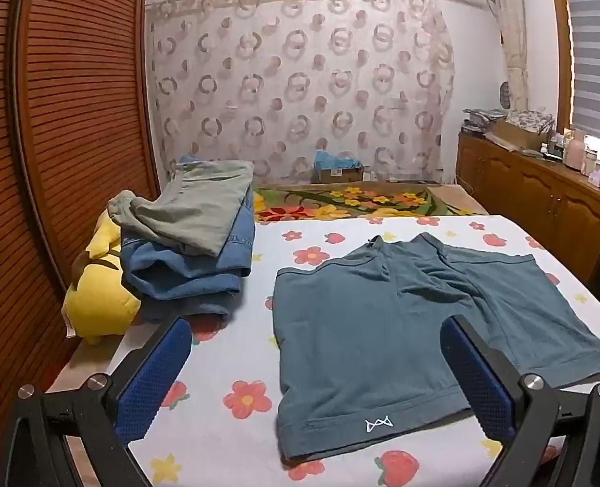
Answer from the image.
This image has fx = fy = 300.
| the yellow plush near (95, 294) distance from lens | 48.9 cm |
| the flower-print bed sheet near (226, 444) distance from lens | 19.9 cm |
| the point at (101, 186) distance from lens | 82.9 cm |
| the point at (267, 470) distance from lens | 17.9 cm |
